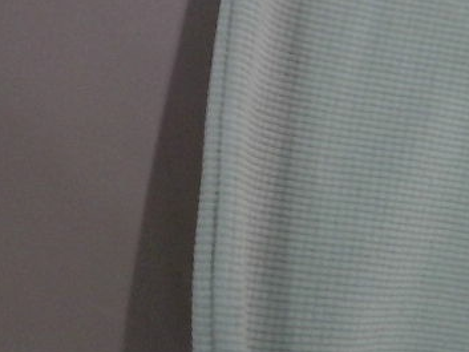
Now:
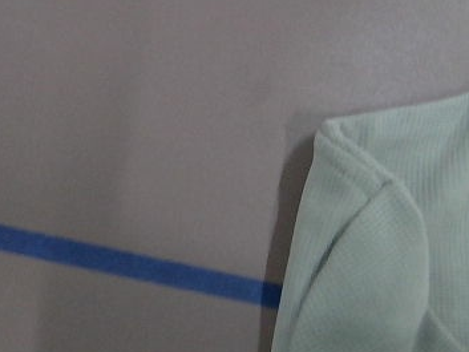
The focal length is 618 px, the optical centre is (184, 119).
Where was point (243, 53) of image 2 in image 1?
out of view
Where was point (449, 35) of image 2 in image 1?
out of view
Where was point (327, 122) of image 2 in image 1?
out of view
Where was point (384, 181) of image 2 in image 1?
out of view
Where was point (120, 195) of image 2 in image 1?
out of view
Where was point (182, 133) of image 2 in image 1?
out of view
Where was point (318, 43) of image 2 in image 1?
out of view
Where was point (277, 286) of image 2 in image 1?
out of view
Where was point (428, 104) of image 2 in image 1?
out of view
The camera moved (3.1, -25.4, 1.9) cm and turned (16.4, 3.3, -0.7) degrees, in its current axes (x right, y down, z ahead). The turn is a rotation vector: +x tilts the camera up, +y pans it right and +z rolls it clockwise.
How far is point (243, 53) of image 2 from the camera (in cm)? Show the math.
In image 1: out of view, so can't triangulate
Depth by eye ≈ 28.9 cm
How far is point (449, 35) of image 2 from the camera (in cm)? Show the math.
In image 1: out of view, so can't triangulate
Depth by eye ≈ 30.6 cm
